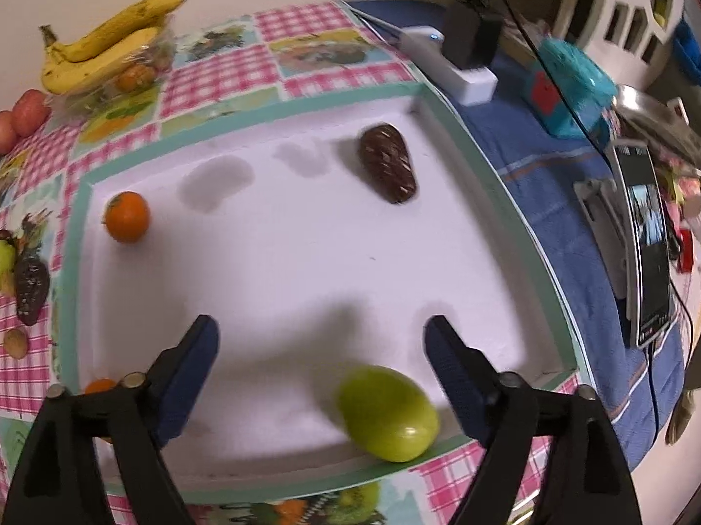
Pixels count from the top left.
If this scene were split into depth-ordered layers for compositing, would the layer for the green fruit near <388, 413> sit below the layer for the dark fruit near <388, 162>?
No.
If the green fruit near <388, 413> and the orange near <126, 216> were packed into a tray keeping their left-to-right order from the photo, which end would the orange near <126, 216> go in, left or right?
Left.
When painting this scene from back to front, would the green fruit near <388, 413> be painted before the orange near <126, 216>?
No.
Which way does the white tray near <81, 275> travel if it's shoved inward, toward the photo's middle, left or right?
Right.
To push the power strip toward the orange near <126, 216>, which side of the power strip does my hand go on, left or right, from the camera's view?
Right.
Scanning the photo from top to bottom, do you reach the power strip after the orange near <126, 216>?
No.
